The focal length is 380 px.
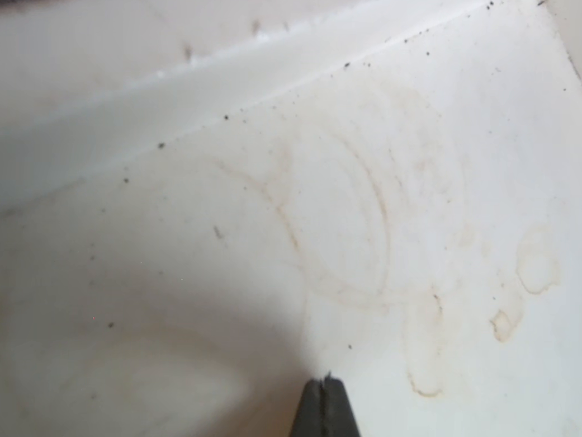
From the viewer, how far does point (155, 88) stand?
64 mm

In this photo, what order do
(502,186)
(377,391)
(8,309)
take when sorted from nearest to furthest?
(8,309), (377,391), (502,186)

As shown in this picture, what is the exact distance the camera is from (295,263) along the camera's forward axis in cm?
9.8

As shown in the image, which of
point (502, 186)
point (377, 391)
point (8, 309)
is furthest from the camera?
point (502, 186)

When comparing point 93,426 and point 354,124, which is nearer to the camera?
point 93,426

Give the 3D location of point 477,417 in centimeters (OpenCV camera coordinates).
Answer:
(5.9, 5.8, 11.7)

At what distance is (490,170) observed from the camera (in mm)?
125

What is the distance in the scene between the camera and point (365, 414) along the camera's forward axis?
0.339 feet

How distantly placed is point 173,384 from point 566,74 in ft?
0.586

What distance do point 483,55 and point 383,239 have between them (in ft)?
0.255

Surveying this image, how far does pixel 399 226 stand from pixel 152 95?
7.4 centimetres

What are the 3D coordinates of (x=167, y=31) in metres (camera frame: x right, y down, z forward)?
(-0.020, -0.029, 0.062)

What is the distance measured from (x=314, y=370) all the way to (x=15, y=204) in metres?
0.074

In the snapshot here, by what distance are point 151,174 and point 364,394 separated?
0.076 meters

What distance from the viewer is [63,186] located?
81mm

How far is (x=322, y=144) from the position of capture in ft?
0.336

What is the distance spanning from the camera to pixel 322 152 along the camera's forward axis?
10.2cm

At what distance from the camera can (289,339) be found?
97 millimetres

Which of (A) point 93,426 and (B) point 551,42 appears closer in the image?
(A) point 93,426

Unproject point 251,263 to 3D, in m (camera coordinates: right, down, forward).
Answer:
(-0.009, 0.010, 0.095)

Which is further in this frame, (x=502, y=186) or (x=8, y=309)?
(x=502, y=186)

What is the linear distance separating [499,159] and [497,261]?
34 mm

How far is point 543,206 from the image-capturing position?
0.134 meters
